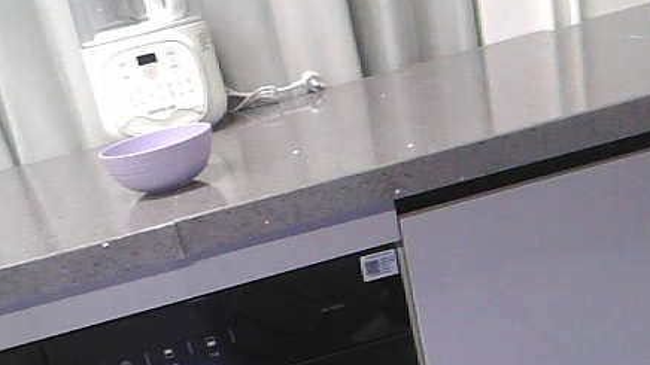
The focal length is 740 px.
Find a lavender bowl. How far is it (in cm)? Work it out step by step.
Position in the image: (161, 161)
Edge pixels: (112, 174), (211, 147)
Size in pixels = sqrt((211 - 112)**2 + (174 - 147)**2) = 103 px
Actual size ~ 11.6 cm
Depth = focal length * actual size / size in pixels = 740 * 11.6 / 103 = 83.3 cm
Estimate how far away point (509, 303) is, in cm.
84.4
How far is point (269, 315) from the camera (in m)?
0.810
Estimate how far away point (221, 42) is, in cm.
130.1
